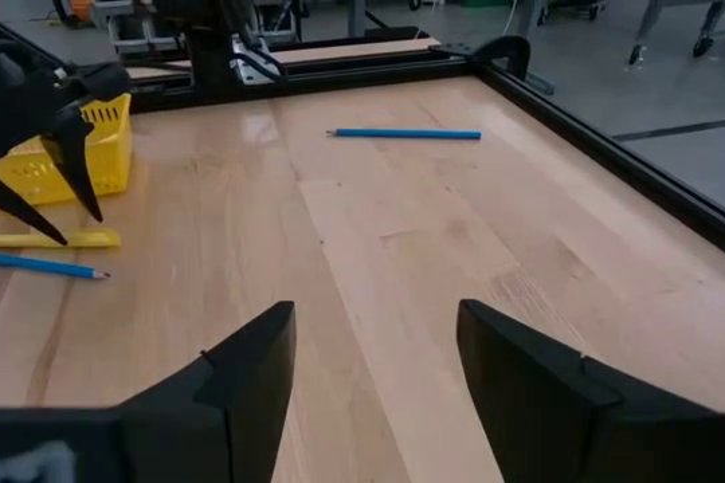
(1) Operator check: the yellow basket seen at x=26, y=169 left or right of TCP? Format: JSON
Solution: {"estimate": "left"}
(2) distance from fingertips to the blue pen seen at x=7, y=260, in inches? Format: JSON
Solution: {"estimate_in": 13}
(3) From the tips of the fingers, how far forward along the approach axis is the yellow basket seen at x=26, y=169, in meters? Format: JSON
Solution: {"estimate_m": 0.27}
